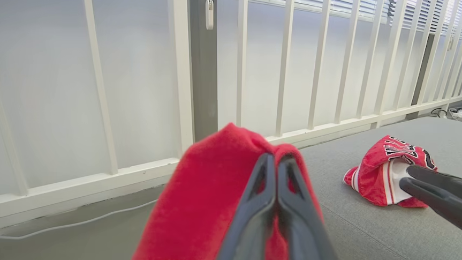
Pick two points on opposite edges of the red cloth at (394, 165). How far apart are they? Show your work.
Real size ≈ 13.8 cm
Opposite edges: (380, 205), (403, 141)
Size in pixels = √((403 - 380)² + (205 - 141)²) = 68 px
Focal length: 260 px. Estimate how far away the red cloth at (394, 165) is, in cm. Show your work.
Distance from the camera = focal length · real size / size in pixels = 260 · 13.8 / 68 = 52.8 cm
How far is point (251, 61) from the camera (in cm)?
109.5
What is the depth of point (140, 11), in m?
0.812
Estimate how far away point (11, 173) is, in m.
0.556
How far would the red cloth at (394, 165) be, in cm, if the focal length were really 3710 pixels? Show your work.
Distance from the camera = focal length · real size / size in pixels = 3710 · 13.8 / 68 = 752.9 cm
